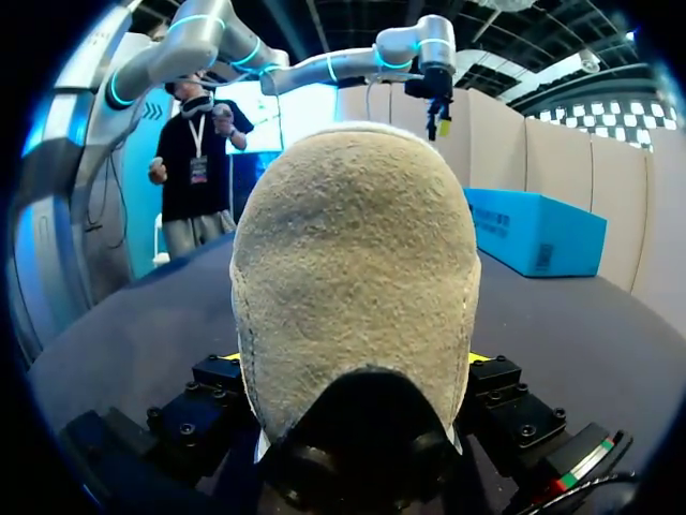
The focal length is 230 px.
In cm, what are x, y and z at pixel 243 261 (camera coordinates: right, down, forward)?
(-3.4, -0.1, 6.0)

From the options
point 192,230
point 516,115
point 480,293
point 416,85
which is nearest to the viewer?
point 480,293

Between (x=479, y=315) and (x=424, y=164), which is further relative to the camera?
(x=479, y=315)

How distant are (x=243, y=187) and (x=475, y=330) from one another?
2086mm

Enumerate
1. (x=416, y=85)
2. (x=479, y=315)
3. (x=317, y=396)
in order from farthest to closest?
(x=416, y=85) > (x=479, y=315) > (x=317, y=396)

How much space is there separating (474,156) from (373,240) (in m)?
1.900

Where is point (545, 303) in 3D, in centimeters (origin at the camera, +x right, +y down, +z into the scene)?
(24.6, 5.1, 21.8)

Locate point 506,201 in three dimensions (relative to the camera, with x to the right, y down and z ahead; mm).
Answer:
(287, -122, 356)

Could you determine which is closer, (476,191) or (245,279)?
(245,279)

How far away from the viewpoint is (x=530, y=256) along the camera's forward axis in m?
0.300

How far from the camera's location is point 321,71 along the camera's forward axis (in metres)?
0.483

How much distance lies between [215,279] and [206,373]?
23.7 cm

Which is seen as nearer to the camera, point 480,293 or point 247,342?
point 247,342

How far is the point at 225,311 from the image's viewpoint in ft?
0.631

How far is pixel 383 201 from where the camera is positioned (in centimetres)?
5.5

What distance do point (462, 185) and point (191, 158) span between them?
1807 millimetres

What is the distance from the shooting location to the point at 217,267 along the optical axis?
302mm

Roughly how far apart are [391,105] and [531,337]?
1982 mm

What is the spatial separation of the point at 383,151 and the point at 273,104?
1.936 metres

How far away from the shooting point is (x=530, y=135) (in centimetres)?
146.9

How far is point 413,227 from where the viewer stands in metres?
0.056

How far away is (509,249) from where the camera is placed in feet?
1.162

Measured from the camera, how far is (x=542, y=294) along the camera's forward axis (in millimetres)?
242
